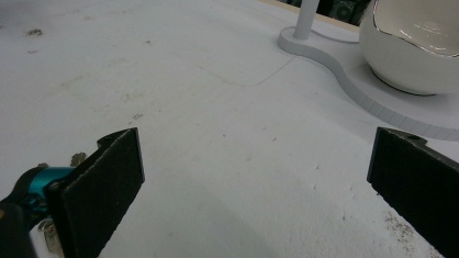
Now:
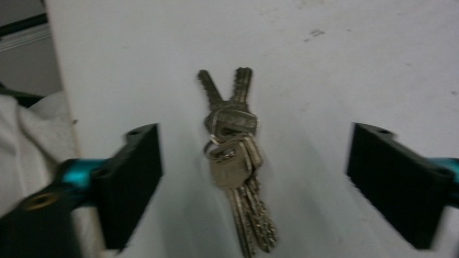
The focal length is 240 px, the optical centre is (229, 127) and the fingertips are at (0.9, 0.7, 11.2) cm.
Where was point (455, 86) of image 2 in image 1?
[224, 131]
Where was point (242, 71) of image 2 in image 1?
[76, 157]
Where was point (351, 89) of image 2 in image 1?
[161, 148]
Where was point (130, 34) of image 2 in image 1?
out of view
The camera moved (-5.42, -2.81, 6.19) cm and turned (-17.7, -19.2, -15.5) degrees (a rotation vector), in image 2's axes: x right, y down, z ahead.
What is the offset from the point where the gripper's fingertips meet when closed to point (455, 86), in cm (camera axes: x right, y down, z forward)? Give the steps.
In image 1: (224, 131)
Lens distortion: small
With the camera's turn undone = (224, 131) rotated by (17.7, 19.2, 15.5) degrees = (318, 63)
Disparity in x = 318 - 455 = -137 px
Pixels from centre = 318 - 229 = 89 px
Depth = (focal length * move right - pixels from centre * move ahead) / disparity = (240 * (-5.42) - 89 * 6.19) / (-137) = (-1300.8 - 550.91) / (-137) = -1851.71 / (-137) = 13.5 cm
Right of the camera = (x - centre x) * depth / focal length = (455 - 229) * 13.5 / 240 = 12.7 cm
Down from the camera = (y - centre y) * depth / focal length = (86 - 127) * 13.5 / 240 = -2.3 cm
From the fingertips = (right, down, depth) - fingertips = (12.7, -2.3, 13.5) - (0.9, 0.7, 11.2) = (11.8, -3.0, 2.3) cm
Between the fingers? no
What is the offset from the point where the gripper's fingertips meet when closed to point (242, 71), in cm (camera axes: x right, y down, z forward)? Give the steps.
In image 1: (76, 157)
Lens distortion: small
With the camera's turn undone = (76, 157) rotated by (17.7, 19.2, 15.5) degrees = (176, 56)
Disparity in x = 176 - 242 = -66 px
Pixels from centre = 176 - 229 = -53 px
Depth = (focal length * move right - pixels from centre * move ahead) / disparity = (240 * (-5.42) - (-53) * 6.19) / (-66) = (-1300.8 - (-328.07)) / (-66) = -972.73 / (-66) = 14.7 cm
Right of the camera = (x - centre x) * depth / focal length = (242 - 229) * 14.7 / 240 = 0.8 cm
Down from the camera = (y - centre y) * depth / focal length = (71 - 127) * 14.7 / 240 = -3.4 cm
From the fingertips = (right, down, depth) - fingertips = (0.8, -3.4, 14.7) - (0.9, 0.7, 11.2) = (-0.1, -4.1, 3.5) cm
Between the fingers? no
